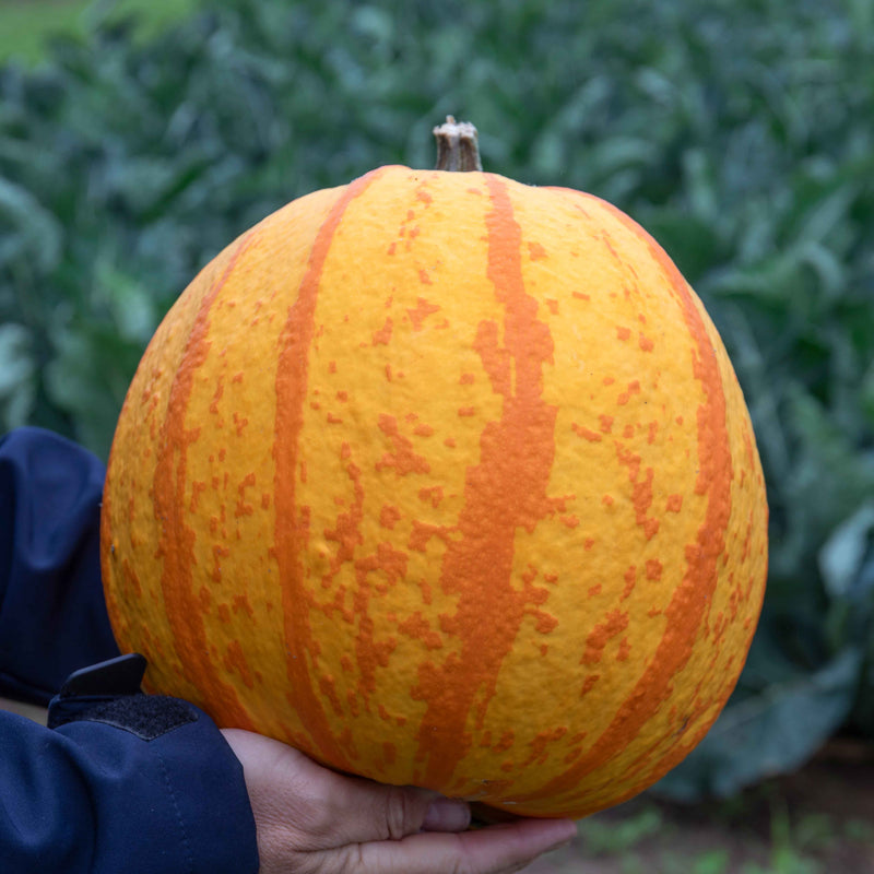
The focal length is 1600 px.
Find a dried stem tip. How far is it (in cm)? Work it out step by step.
Pixel: (457, 146)
Edges: (447, 116), (465, 172)
Size in pixels = sqrt((465 - 447)**2 + (172 - 116)**2) = 59 px
Physical size ~ 2.6 cm
Depth = focal length * physical size / size in pixels = 1600 * 2.6 / 59 = 70.5 cm
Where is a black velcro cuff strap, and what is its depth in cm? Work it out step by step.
Pixel: (118, 700)
Edges: (60, 692), (197, 713)
Size in pixels = sqrt((197 - 60)**2 + (713 - 692)**2) = 139 px
Physical size ~ 5.7 cm
Depth = focal length * physical size / size in pixels = 1600 * 5.7 / 139 = 65.6 cm
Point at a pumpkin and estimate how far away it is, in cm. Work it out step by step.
Pixel: (446, 492)
Edges: (151, 344), (746, 650)
Size in pixels = sqrt((746 - 151)**2 + (650 - 344)**2) = 669 px
Physical size ~ 26.6 cm
Depth = focal length * physical size / size in pixels = 1600 * 26.6 / 669 = 63.6 cm
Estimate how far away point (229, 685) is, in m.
0.65
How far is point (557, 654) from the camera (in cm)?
62.6
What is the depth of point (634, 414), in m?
0.63
